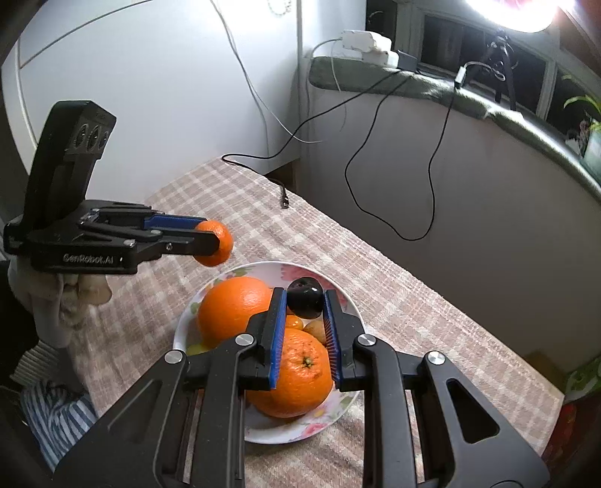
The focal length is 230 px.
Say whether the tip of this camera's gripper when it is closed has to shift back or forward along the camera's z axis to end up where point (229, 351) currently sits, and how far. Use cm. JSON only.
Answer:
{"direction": "back", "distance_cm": 5.8}

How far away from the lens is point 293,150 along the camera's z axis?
66.7cm

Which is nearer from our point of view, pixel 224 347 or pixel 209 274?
pixel 224 347

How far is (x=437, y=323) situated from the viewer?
21.9cm

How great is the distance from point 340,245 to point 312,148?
0.424 m

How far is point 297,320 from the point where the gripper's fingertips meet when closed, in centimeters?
8.8

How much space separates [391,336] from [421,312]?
49mm

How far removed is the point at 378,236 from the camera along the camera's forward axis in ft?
2.097

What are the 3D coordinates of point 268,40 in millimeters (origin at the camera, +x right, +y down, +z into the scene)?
(-77, -456, 388)

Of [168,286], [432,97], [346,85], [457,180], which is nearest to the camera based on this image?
[168,286]

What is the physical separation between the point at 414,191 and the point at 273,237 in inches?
13.79

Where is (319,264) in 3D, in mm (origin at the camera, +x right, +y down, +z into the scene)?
(21, 33, 281)

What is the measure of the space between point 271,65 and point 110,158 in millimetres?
411

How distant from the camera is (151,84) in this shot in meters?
0.289

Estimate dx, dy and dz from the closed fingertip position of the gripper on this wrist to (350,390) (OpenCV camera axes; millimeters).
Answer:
(16, 16, -63)

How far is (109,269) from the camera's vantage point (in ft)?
0.312

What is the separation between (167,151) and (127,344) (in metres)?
0.371

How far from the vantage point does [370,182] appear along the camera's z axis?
1.812ft

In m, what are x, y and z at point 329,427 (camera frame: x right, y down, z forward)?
(0.025, 0.171, 0.156)

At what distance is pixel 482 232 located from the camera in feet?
1.266

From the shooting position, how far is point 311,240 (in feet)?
1.006

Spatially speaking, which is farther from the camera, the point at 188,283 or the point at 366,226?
the point at 366,226

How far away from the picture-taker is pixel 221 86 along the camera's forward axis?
1.303 feet

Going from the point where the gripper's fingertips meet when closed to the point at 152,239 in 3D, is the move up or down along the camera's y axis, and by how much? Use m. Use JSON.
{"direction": "up", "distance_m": 0.035}

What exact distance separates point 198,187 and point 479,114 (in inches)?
20.70

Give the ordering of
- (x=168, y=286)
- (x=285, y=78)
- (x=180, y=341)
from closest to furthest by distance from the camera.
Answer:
(x=180, y=341)
(x=168, y=286)
(x=285, y=78)

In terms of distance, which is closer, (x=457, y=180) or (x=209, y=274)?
(x=209, y=274)
